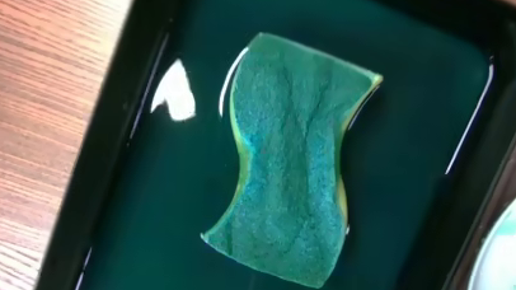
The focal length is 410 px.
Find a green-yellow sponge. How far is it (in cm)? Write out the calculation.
Pixel: (301, 90)
Edges: (263, 271), (313, 50)
Size in pixels = √((313 - 263)² + (271 - 50)²) = 227 px
True size ≈ 11.1 cm
Depth = focal length × true size / size in pixels = 410 × 11.1 / 227 = 20.0 cm
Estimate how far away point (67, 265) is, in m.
0.222
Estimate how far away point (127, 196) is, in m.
0.234
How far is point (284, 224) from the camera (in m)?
0.205
